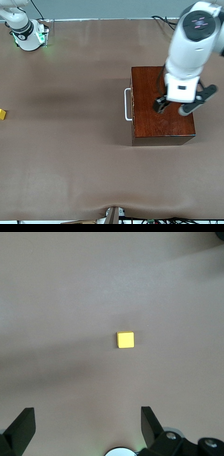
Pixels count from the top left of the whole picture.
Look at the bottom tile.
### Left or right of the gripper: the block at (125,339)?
Right.

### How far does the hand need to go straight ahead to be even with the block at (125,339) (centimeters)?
About 43.0 cm.

